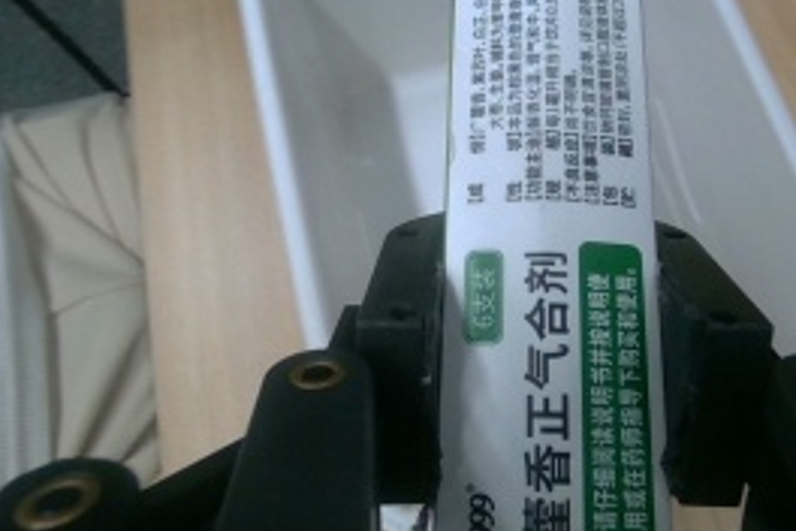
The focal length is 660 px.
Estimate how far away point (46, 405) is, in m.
0.342
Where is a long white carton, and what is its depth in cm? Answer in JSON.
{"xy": [553, 517], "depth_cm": 7.8}
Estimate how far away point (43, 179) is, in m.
0.404
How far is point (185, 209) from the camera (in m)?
0.358
